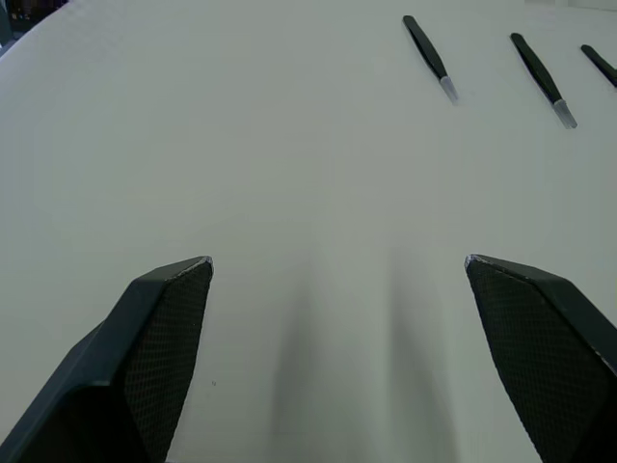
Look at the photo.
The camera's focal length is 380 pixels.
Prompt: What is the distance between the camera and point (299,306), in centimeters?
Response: 13.4 centimeters

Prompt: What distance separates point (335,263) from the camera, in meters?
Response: 0.146 meters

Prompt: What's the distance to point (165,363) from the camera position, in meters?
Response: 0.070 meters

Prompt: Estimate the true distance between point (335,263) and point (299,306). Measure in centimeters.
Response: 2.3 centimeters

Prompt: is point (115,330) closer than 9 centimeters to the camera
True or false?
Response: true

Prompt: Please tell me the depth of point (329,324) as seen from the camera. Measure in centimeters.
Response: 13.1 centimeters

